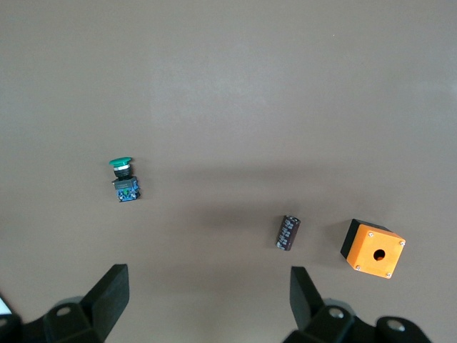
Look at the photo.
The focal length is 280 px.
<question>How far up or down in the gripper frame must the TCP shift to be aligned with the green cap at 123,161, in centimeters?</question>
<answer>4.2 cm up</answer>
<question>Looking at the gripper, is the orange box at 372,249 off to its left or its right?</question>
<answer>right</answer>
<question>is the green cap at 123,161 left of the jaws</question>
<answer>yes</answer>
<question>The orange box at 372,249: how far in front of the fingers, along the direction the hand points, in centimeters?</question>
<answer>31.0 cm</answer>
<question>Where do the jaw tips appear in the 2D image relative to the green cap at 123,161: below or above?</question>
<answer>below</answer>
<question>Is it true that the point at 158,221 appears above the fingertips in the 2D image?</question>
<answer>yes</answer>
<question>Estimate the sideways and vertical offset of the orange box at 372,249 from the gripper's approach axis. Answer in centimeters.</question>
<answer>26.6 cm right and 11.4 cm down</answer>
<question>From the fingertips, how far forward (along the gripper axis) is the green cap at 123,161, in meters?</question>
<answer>0.334 m</answer>
